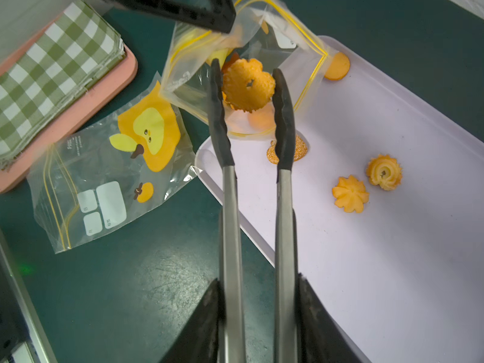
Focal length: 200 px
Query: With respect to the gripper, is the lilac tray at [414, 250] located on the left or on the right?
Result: right
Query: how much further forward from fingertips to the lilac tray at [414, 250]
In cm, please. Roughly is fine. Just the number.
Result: 11
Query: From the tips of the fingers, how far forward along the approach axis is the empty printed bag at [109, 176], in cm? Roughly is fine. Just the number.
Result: 21
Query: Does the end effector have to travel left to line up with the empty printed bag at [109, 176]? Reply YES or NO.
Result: YES.
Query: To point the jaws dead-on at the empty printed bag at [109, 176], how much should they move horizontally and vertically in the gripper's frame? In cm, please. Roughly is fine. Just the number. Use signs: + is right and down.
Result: -23, +5
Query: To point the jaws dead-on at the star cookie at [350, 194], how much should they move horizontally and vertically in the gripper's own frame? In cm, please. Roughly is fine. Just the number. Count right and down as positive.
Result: +11, +4
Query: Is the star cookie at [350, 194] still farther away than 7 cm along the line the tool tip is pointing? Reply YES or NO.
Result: YES.
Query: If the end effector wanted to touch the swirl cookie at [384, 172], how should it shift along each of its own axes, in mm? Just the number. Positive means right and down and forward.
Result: +159, +23, +173
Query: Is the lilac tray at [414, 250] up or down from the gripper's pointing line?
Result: down
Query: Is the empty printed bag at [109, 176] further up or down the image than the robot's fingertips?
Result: Up.
